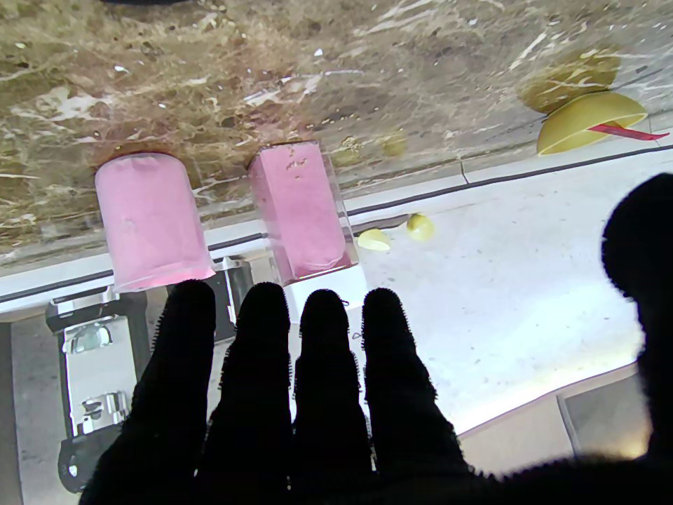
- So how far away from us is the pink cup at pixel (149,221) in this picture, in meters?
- About 0.234 meters.
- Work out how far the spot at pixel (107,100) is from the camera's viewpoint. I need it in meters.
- About 0.179 meters.
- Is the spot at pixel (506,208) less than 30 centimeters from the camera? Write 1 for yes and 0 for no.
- 0
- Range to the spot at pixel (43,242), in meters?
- About 0.357 meters.
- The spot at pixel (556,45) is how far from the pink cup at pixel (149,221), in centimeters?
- About 29.0 centimeters.
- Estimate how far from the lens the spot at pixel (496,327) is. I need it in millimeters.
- About 542 millimeters.
